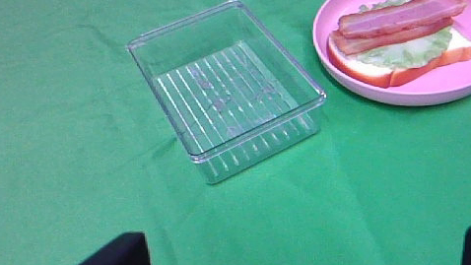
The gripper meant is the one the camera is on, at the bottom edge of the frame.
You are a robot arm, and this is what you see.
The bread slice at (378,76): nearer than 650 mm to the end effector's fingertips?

Yep

